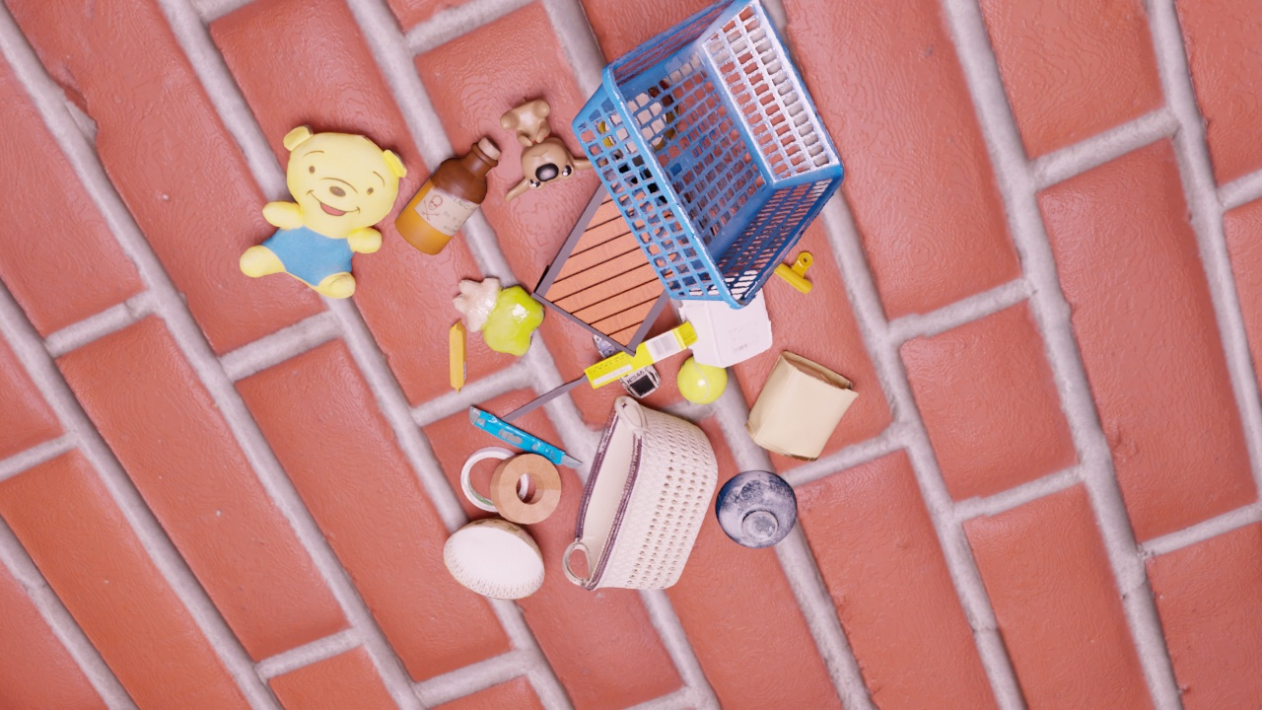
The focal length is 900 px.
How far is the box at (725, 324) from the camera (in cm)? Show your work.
Edges: (690, 346), (772, 334)
True span ≈ 10.5 cm
Apparent span = √((772 − 690)² + (346 − 334)²) = 83 px
Distance from the camera = focal length × true span ÷ apparent span = 900 × 10.5 ÷ 83 = 113.9 cm
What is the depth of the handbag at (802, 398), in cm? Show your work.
Edges: (822, 365), (775, 453)
True span ≈ 13.0 cm
Apparent span = √((822 − 775)² + (453 − 365)²) = 100 px
Distance from the camera = focal length × true span ÷ apparent span = 900 × 13.0 ÷ 100 = 117.0 cm
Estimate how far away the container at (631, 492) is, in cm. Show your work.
Edges: (657, 410), (590, 590)
True span ≈ 25.1 cm
Apparent span = √((657 − 590)² + (590 − 410)²) = 192 px
Distance from the camera = focal length × true span ÷ apparent span = 900 × 25.1 ÷ 192 = 117.7 cm
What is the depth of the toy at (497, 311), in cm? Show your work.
Edges: (459, 284), (540, 323)
True span ≈ 11.8 cm
Apparent span = √((540 − 459)² + (323 − 284)²) = 90 px
Distance from the camera = focal length × true span ÷ apparent span = 900 × 11.8 ÷ 90 = 118.0 cm
